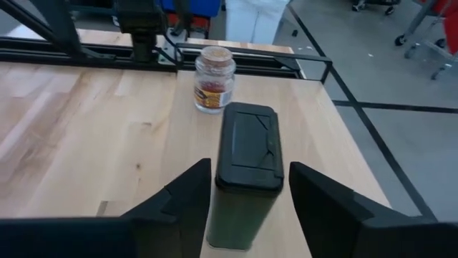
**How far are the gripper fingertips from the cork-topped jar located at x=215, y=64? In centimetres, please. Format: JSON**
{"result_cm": 13.7}

